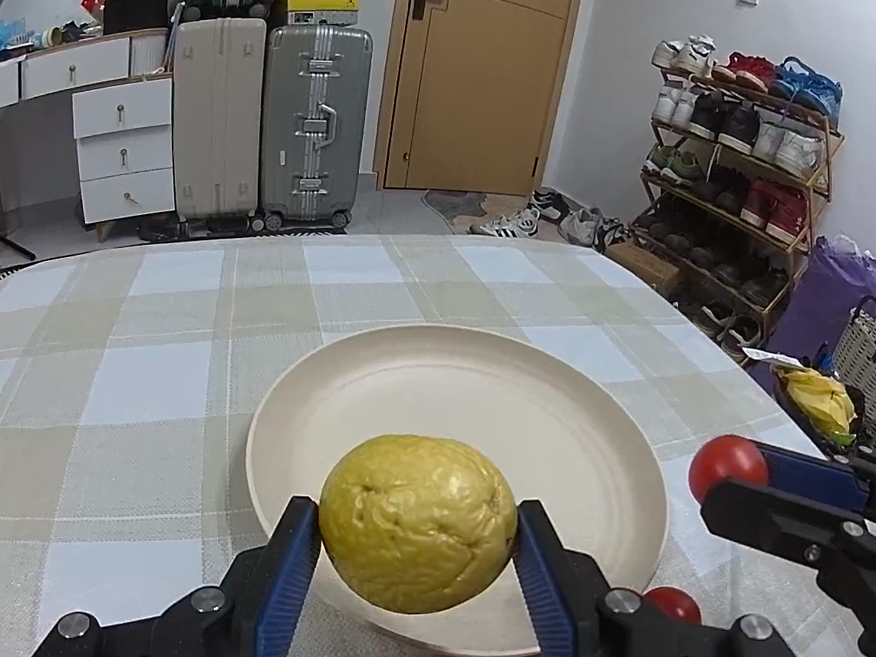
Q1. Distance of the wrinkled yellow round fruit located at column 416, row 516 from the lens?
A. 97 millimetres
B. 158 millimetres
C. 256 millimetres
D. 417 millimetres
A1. A

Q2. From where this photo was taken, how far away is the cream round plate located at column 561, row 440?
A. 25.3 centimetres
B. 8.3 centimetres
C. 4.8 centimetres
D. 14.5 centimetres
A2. A

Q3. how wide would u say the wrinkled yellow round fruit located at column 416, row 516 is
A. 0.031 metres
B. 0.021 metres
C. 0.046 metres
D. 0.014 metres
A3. C

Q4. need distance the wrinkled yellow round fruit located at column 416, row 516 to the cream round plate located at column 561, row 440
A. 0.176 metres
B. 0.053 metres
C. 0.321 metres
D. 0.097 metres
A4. A

